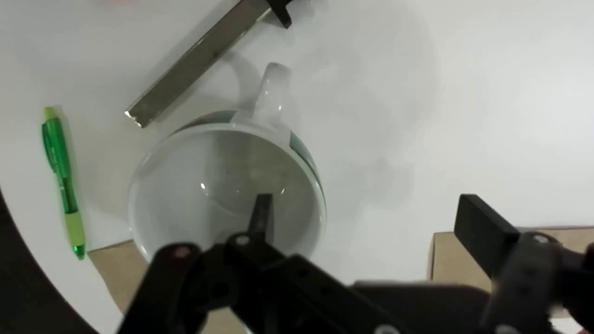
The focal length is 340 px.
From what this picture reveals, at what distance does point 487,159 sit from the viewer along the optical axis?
0.291 metres

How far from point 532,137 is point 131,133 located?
329 mm

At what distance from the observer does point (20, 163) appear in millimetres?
279

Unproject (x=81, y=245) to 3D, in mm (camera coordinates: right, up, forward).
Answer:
(-192, -68, 300)

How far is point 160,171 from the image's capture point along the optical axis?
20.9 centimetres

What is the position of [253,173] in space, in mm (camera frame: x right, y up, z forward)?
(-37, -4, 275)

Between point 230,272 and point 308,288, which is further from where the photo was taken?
point 230,272

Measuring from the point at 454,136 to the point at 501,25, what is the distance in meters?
0.088

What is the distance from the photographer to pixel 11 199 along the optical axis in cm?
29.0

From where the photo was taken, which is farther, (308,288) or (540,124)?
(540,124)

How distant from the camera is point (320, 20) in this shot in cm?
24.9

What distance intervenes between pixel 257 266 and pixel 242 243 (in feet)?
0.056

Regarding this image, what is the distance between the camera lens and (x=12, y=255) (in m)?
1.113

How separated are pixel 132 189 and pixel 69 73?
132mm

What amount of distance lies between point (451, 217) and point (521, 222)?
0.213 ft

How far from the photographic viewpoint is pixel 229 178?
27.4 centimetres

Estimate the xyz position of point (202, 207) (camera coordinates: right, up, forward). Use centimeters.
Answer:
(-7.5, -3.0, 26.3)

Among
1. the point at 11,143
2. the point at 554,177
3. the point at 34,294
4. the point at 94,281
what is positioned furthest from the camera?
the point at 34,294

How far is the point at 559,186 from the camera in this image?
30.1 cm

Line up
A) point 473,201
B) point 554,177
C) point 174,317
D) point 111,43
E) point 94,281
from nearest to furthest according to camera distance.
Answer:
point 174,317, point 473,201, point 111,43, point 554,177, point 94,281

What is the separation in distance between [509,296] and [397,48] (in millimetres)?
216

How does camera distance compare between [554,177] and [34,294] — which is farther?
[34,294]

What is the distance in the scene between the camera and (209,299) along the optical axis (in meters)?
0.113
